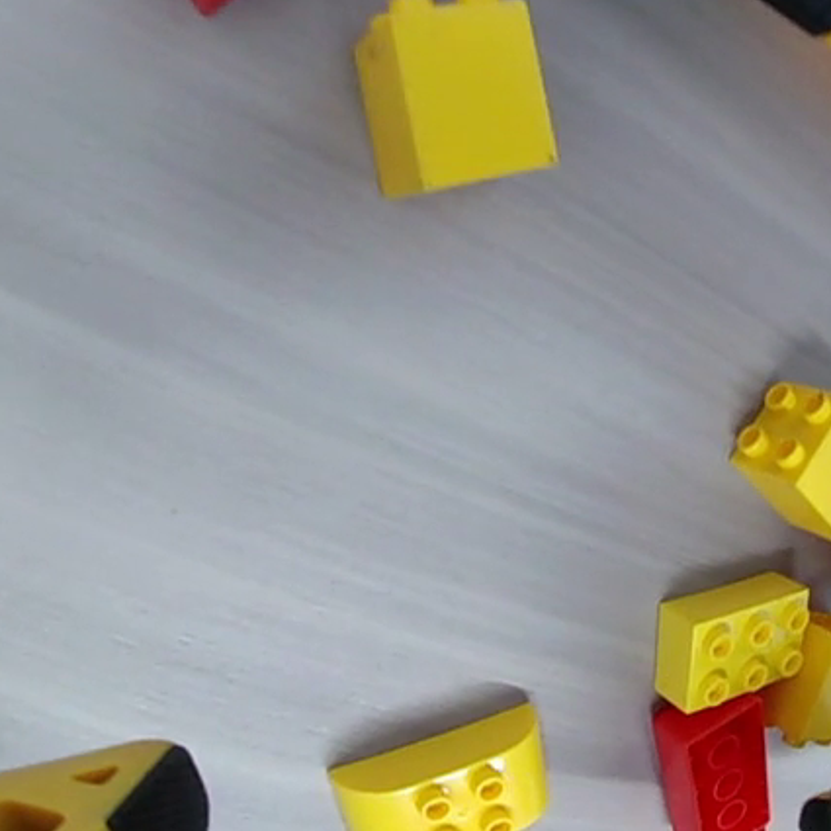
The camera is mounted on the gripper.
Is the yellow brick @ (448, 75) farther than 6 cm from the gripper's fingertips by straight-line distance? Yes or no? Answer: Yes
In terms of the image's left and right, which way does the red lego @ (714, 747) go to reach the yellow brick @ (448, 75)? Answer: Left
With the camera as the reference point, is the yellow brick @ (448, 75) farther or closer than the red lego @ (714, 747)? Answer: Closer
